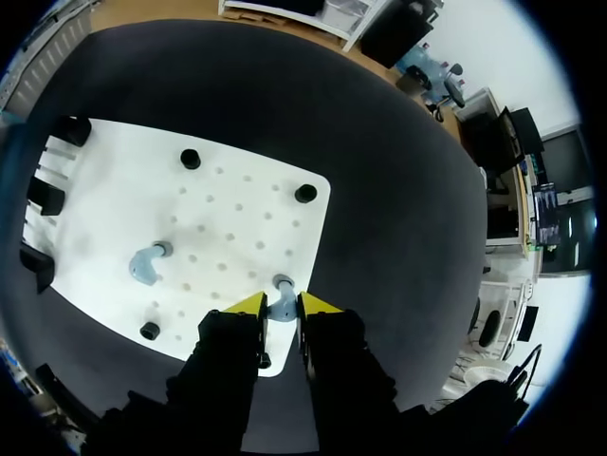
Along the camera's viewing axis, the surface at column 285, row 333 is 13.0 cm out.
Between the surface at column 428, row 157 and the surface at column 288, row 208, the lens is nearest to the surface at column 288, row 208.
Along the camera's viewing axis, the surface at column 380, row 136 is 17.7 cm out.
